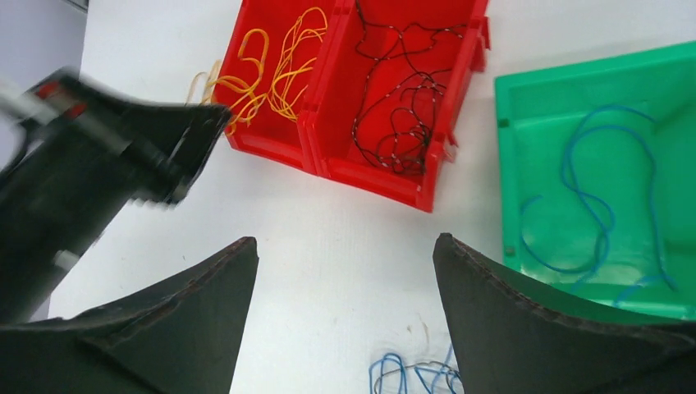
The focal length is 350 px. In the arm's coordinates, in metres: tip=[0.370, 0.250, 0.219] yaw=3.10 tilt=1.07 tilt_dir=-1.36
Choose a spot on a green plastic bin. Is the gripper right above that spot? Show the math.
Green plastic bin: at (643, 81)
Going straight down, the gripper lands at: (433, 240)
Offset right in the picture: about 0.153 m
Offset up in the picture: about 0.102 m
Picture right, in the arm's axes = (cos(yaw), sin(yaw)) = (cos(3.10), sin(3.10)) = (-0.999, 0.042)
Picture up, in the arm's axes = (-sin(yaw), cos(yaw)) = (-0.042, -0.999)
Move = offset right * picture right + offset up * picture up = 0.153 * (-0.999, 0.042) + 0.102 * (-0.042, -0.999) = (-0.157, -0.095) m
Goal = tip + move = (0.370, 0.250) + (-0.157, -0.095) = (0.213, 0.155) m
Length of the move = sqrt((-0.157)^2 + (-0.095)^2) = 0.184 m
Lined up (within 0.02 m)? 0.184 >= 0.02, so no
